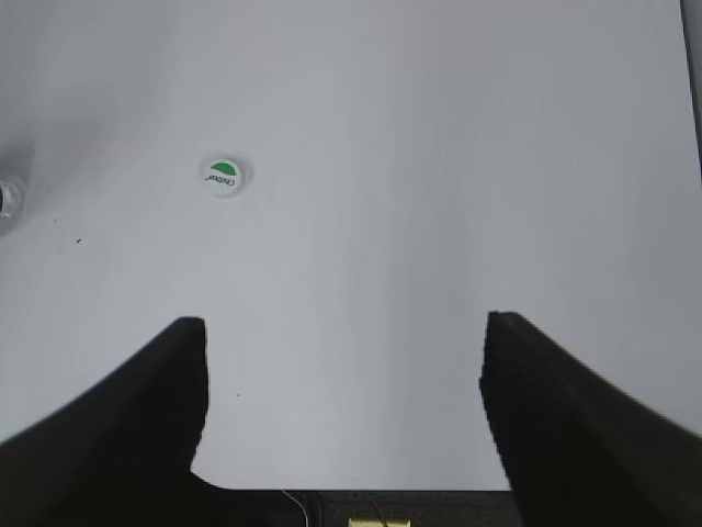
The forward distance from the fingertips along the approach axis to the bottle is 327 mm.
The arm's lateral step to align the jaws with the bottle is 267 mm to the left.
